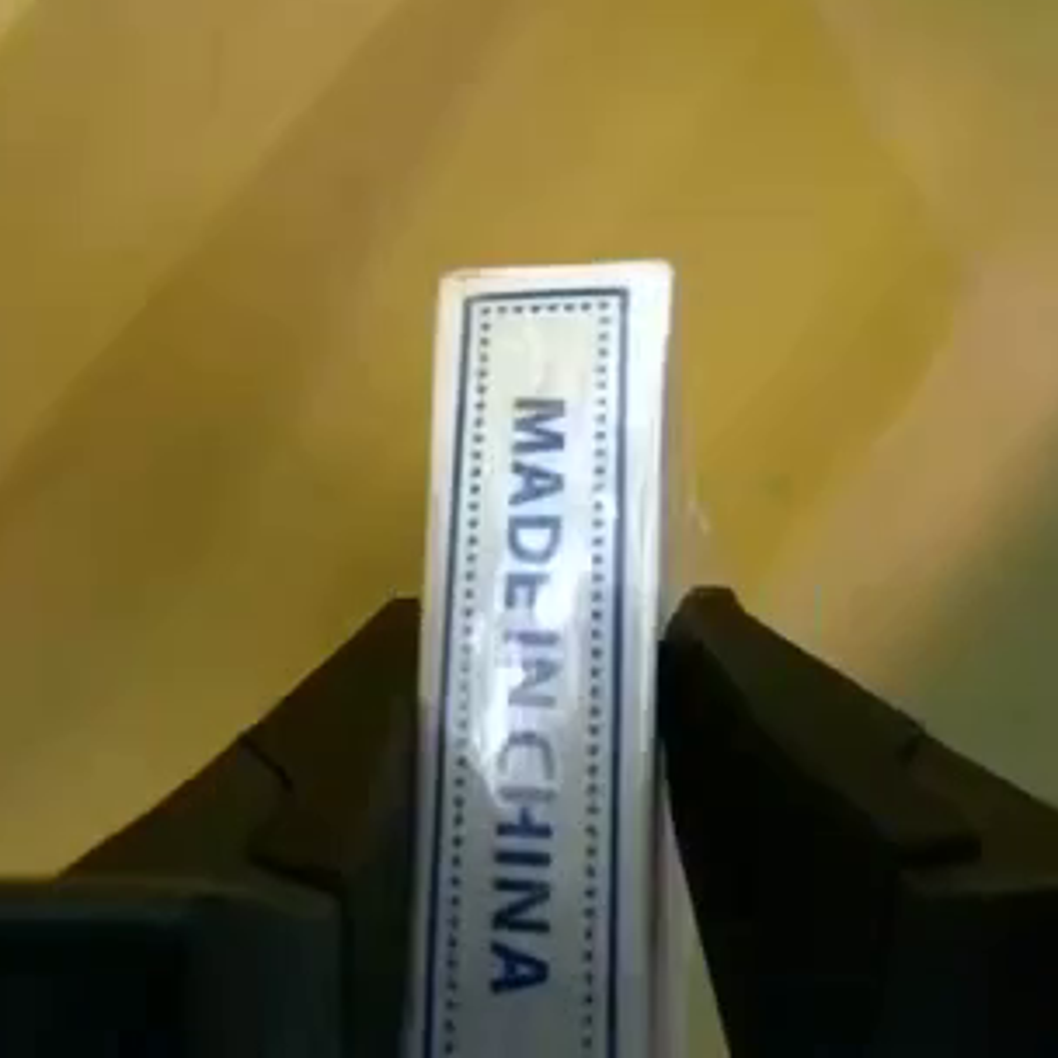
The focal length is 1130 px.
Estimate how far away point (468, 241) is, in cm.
14.9
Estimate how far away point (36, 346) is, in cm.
12.4
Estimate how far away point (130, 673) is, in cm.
14.6
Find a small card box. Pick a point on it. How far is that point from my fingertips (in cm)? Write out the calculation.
Where the fingertips would meet: pixel (538, 639), depth ≈ 11.0 cm
Small card box: pixel (551, 607), depth ≈ 8.2 cm
Ahead = object depth - fingertip depth = 8.2 - 11.0 = -2.8 cm
Right of the fingertips ≈ -0.2 cm
Down from the fingertips ≈ -0.7 cm
Total distance = √(ahead² + right² + down²) = √((-2.8)² + (-0.2)² + (-0.7)²) = 2.9 cm
